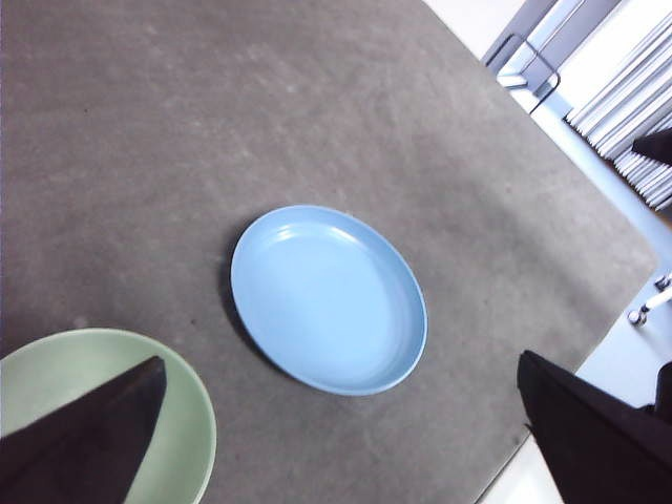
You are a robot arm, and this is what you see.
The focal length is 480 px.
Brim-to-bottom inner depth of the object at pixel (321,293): 0.8 inches
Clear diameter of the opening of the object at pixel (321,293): 7.5 inches
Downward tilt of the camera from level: 45°
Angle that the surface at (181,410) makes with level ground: 52°
